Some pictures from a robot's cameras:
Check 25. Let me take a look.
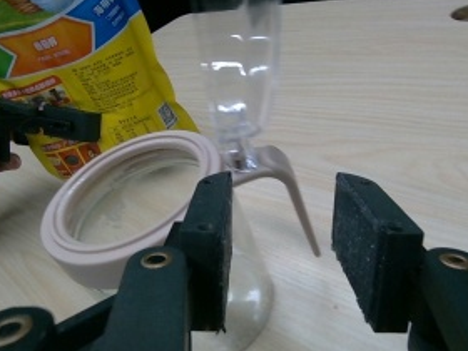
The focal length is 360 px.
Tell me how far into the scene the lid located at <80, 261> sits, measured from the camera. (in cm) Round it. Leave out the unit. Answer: 13
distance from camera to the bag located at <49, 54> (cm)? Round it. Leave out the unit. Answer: 25
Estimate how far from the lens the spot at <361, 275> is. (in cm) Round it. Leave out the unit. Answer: 8
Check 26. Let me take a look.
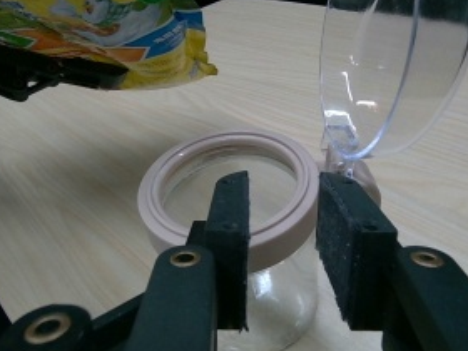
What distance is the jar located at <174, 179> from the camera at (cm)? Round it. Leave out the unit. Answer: 18
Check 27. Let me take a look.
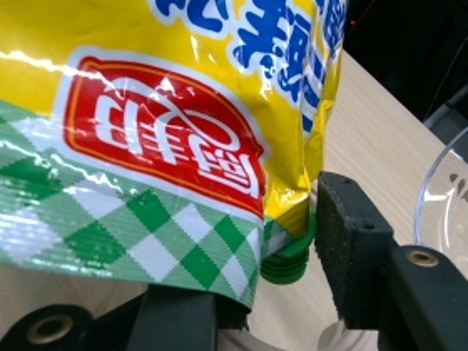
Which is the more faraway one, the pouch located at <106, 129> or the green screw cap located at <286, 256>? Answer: green screw cap
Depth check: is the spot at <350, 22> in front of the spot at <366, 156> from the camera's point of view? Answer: No
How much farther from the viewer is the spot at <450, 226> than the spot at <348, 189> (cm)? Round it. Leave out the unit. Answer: 3
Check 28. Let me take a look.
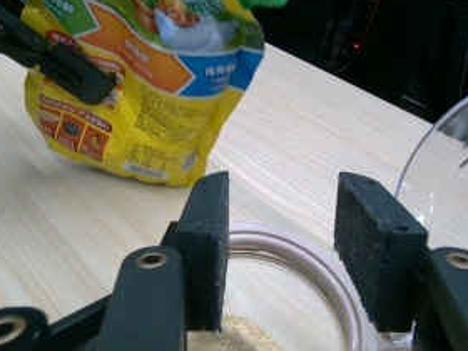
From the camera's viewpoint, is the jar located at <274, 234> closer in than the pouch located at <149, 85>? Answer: Yes
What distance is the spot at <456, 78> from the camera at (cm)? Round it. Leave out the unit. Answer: 166
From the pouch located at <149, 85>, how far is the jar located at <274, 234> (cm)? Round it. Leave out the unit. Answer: 14
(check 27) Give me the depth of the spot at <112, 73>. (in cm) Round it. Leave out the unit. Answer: 8
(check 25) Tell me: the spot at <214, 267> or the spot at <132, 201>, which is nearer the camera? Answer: spot at <214, 267>
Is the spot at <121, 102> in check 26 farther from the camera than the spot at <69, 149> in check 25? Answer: Yes
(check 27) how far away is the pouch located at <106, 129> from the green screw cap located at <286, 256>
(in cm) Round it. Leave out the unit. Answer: 6
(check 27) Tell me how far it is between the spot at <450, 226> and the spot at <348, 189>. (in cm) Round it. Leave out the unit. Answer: 6
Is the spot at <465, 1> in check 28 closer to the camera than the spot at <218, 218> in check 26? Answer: No
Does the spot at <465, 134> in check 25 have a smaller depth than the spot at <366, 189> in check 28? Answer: No
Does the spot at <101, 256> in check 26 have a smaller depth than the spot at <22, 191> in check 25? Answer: Yes
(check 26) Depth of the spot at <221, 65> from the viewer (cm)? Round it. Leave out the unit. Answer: 48
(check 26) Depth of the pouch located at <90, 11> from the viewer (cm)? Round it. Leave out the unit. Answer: 15
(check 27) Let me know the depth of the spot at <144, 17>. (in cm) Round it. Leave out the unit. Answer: 8
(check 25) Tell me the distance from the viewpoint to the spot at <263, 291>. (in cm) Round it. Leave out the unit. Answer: 20
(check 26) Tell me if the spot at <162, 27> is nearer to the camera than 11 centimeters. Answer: No
